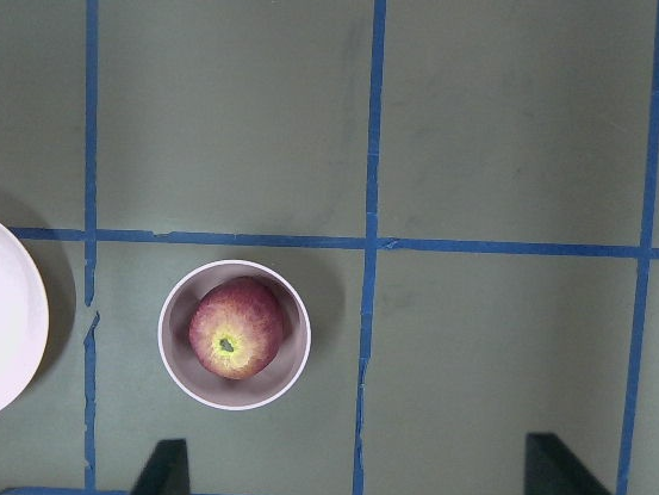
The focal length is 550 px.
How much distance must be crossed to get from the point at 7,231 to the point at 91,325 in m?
0.103

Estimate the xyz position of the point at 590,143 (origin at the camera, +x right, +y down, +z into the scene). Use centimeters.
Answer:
(21.9, -8.7, 47.2)

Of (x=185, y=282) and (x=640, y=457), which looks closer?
(x=185, y=282)

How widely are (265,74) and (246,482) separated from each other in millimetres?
357

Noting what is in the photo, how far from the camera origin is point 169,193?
1.546 feet

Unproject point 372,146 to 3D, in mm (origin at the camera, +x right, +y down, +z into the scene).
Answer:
(36, -86, 470)

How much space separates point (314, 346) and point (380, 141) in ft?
0.610

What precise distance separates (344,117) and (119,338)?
0.898ft

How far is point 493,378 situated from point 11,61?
0.493 metres

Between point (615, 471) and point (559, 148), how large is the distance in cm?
28.8

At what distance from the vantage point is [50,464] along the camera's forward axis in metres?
0.487

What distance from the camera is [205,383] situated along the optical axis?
0.448 m

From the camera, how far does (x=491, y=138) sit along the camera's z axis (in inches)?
18.54

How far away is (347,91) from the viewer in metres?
0.466

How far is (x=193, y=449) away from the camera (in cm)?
49.0

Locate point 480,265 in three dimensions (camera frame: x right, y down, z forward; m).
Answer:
(0.129, 0.015, 0.477)

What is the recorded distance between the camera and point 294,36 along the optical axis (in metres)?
0.462

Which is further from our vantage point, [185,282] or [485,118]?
[485,118]

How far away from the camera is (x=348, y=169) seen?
1.547 ft

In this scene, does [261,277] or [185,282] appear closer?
[185,282]

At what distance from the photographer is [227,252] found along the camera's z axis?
1.567ft
